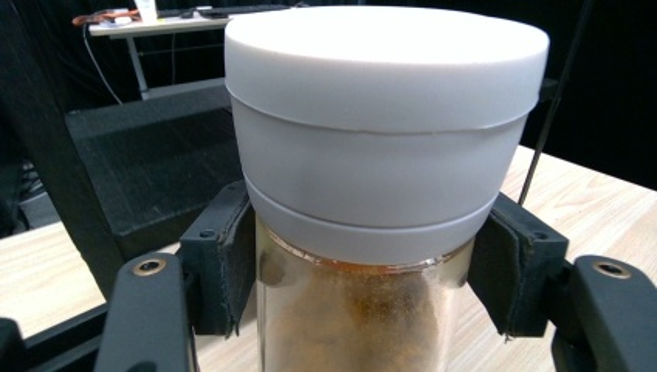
Tell me which of pixel (600, 268) and pixel (591, 223) sits nearer to the lens. -> pixel (600, 268)
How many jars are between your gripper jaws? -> One jar.
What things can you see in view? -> I can see a clear jar with a white lid, gripper jaws, a wood-look tabletop, and a white table with items on it in the background.
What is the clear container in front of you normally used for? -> It is normally used for storing things such as food or spices.
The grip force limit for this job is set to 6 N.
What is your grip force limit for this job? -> The grip force limit is 6 N.
